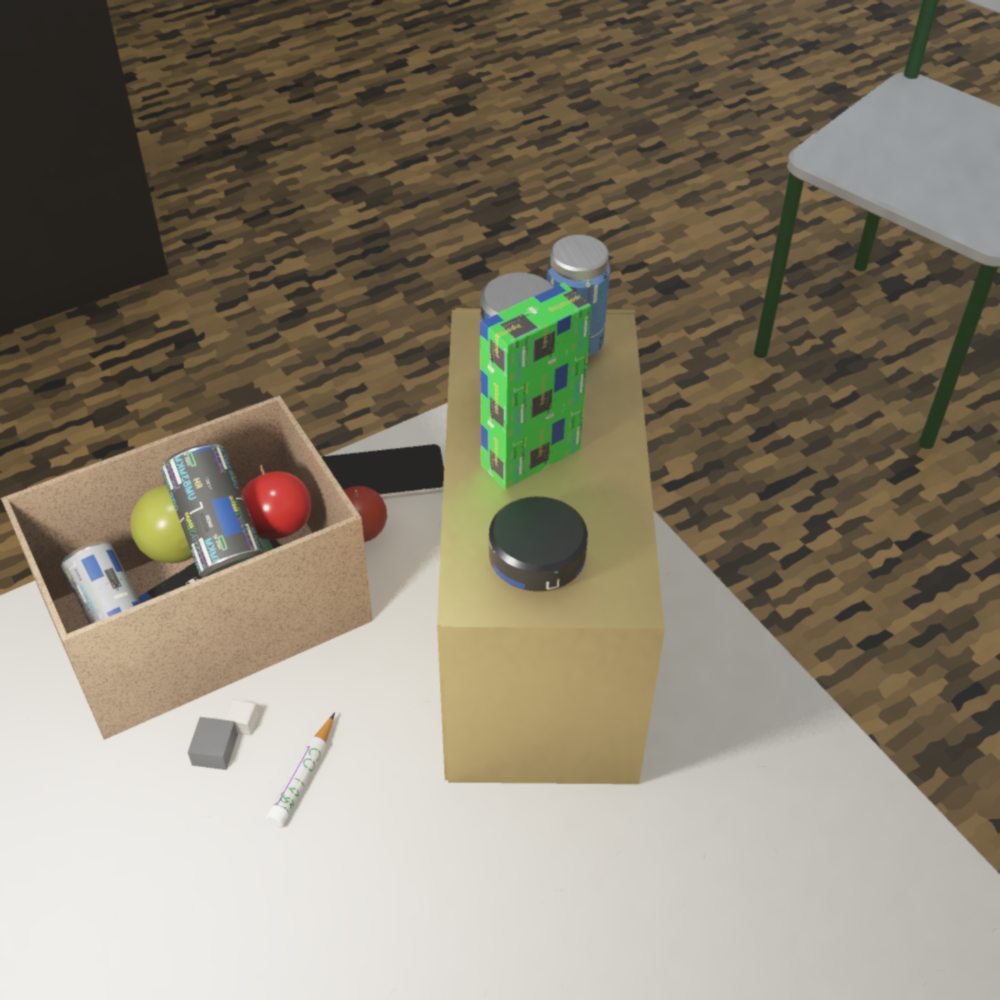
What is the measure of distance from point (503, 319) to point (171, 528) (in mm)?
438

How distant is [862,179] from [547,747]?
1436mm

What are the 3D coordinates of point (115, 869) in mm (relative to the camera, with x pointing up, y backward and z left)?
(-345, -1224, 359)

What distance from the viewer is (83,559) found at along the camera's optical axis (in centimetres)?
130.6

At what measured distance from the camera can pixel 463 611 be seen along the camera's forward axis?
3.633 ft

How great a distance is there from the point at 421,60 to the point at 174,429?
4.671 ft

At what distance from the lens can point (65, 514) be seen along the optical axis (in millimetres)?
1356

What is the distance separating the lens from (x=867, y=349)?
2677 mm

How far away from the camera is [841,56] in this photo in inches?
135.79

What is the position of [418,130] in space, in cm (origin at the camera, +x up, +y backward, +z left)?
(90.2, -320.3, 19.9)

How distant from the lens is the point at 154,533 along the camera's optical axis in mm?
1315

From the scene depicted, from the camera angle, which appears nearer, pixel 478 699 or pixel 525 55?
pixel 478 699

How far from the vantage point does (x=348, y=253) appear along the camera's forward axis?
2877 millimetres

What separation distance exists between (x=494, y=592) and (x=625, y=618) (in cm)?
11.4

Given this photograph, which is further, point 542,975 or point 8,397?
point 8,397

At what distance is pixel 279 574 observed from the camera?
128.5cm

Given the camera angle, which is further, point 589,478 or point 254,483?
point 254,483

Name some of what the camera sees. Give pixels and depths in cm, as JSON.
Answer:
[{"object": "box", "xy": [533, 383], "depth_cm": 112.4}, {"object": "marker", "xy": [299, 775], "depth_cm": 127.2}]
